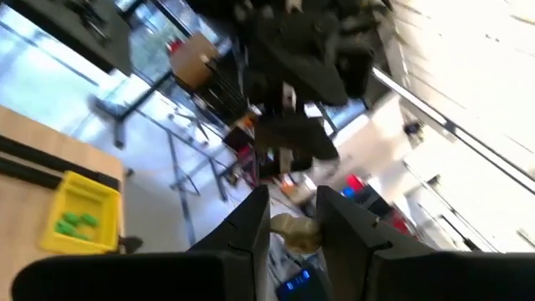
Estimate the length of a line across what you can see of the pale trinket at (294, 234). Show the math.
Real size ~ 1.2 cm
Edges: (292, 252), (298, 216)
Size in pixels = sqrt((298 - 292)**2 + (252 - 216)**2) = 36 px
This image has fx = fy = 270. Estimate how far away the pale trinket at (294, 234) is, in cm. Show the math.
Distance from the camera = focal length * real size / size in pixels = 270 * 1.2 / 36 = 9.0 cm
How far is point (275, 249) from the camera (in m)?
3.418
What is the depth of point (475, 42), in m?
2.902
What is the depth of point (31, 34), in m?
2.279
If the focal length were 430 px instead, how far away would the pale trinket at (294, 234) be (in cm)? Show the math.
Distance from the camera = focal length * real size / size in pixels = 430 * 1.2 / 36 = 14.3 cm
